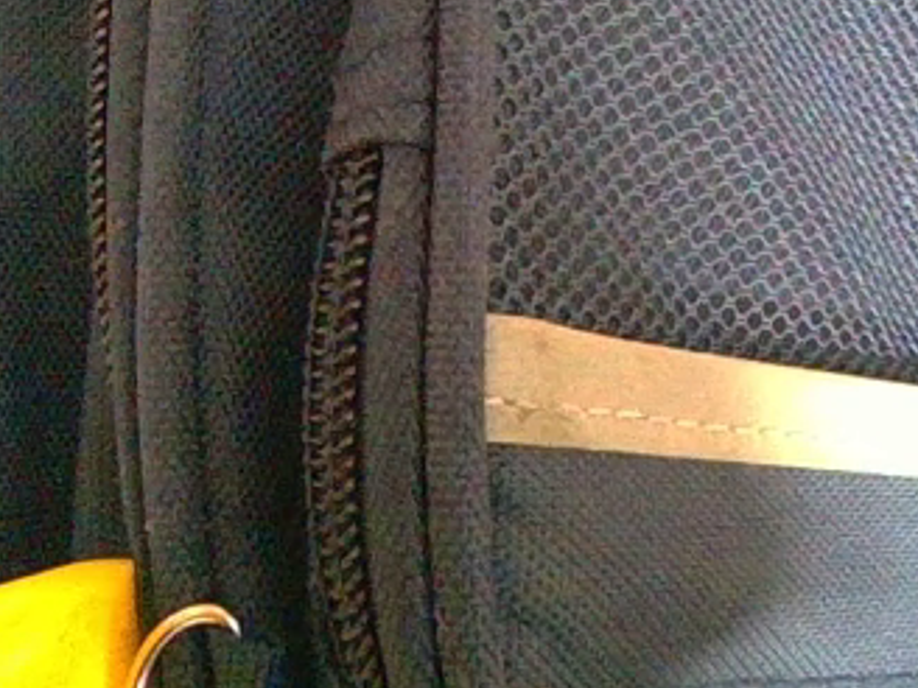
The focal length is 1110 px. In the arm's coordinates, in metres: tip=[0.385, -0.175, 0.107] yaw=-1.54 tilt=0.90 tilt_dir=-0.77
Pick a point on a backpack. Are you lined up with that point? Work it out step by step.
Backpack: at (555, 116)
Where the gripper would land if lowered vertically: (557, 616)
Gap right in the image ~ -0.006 m
Gap up in the image ~ 0.041 m
Image right, in the arm's axes = (cos(yaw), sin(yaw)) = (cos(-1.54), sin(-1.54)) = (0.031, -1.000)
Image up, in the arm's axes = (-sin(yaw), cos(yaw)) = (1.000, 0.031)
Move = gap right * image right + gap up * image up = -0.006 * (0.031, -1.000) + 0.041 * (1.000, 0.031) = (0.041, 0.007) m
New position = tip + move = (0.385, -0.175) + (0.041, 0.007) = (0.426, -0.168) m
Distance to move = sqrt(0.041**2 + 0.007**2) = 0.042 m
Lined up (within 0.02 m)? 0.042 >= 0.02, so no
